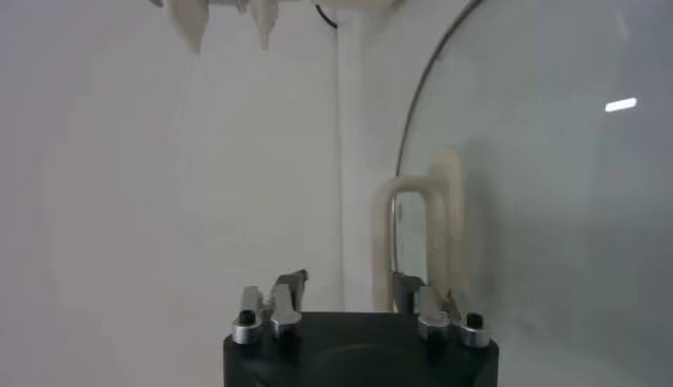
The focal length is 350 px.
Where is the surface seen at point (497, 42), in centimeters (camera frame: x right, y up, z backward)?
(9.4, 8.9, -20.2)

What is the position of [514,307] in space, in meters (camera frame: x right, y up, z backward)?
(0.101, -0.065, -0.197)

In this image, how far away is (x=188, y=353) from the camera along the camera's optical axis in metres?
0.571

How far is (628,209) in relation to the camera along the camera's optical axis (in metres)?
0.135

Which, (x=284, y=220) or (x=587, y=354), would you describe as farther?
(x=284, y=220)

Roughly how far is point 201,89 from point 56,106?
0.712 feet

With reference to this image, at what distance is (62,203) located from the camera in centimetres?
53.4

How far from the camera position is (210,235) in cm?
57.5

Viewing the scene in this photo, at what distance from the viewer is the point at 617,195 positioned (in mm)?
139

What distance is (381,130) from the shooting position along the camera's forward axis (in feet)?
1.291

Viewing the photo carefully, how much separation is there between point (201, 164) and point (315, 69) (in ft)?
0.828

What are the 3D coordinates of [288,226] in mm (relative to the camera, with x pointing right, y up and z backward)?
(-85, -55, -598)

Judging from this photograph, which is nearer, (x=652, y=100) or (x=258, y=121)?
(x=652, y=100)

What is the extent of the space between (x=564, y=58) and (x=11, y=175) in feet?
2.304

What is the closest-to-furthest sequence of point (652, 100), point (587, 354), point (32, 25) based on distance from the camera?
point (652, 100)
point (587, 354)
point (32, 25)

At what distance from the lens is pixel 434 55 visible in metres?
0.272

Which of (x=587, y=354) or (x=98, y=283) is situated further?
(x=98, y=283)

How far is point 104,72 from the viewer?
0.542m

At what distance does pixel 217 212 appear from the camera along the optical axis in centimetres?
57.6

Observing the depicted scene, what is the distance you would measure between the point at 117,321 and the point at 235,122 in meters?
0.373

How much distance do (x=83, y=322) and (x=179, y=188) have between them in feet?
0.841

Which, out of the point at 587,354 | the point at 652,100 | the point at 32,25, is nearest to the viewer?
the point at 652,100

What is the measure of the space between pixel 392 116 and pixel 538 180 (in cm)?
20.3
